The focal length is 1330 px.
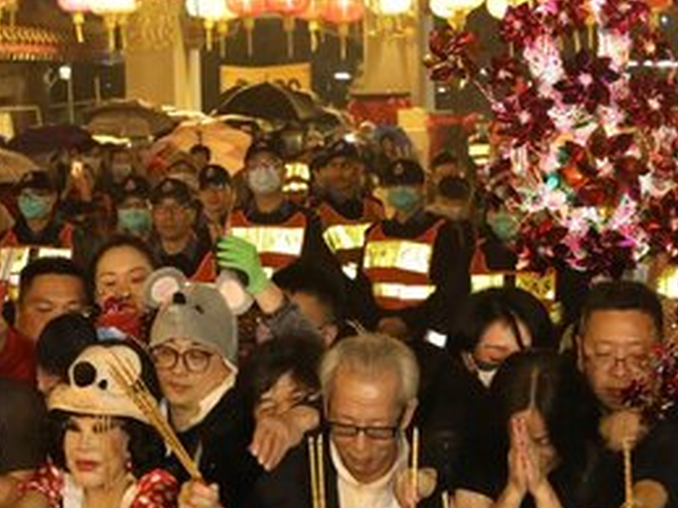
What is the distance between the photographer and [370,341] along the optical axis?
3.16 meters

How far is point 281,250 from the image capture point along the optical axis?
303 inches

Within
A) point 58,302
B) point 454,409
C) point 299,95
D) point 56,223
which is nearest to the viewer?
point 454,409

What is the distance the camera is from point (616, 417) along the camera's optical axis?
11.0ft

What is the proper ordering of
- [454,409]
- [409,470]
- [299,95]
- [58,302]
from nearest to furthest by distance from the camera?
[409,470], [454,409], [58,302], [299,95]

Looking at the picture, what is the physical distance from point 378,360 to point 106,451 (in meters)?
0.68

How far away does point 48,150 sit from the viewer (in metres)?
14.1

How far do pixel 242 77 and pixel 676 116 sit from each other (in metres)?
14.7

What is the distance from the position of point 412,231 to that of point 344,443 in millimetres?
4312

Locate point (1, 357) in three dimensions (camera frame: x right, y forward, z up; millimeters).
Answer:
(-1115, 4435, -340)

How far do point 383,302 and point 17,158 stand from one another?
553cm

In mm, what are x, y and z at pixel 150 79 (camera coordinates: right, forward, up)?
(-2959, 20882, 2736)

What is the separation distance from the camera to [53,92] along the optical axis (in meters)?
28.3

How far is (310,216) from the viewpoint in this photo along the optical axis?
7.72m

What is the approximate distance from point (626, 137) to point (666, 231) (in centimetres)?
33

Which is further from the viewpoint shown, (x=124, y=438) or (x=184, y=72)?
(x=184, y=72)

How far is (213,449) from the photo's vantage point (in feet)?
11.5

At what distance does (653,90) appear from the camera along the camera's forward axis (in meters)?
3.97

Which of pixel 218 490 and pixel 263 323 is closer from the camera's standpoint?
pixel 218 490

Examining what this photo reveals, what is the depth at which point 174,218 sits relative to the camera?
7141 mm

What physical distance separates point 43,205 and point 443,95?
25224mm

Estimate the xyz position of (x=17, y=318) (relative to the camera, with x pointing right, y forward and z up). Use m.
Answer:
(-1.25, 5.21, -0.25)

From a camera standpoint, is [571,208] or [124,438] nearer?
[124,438]
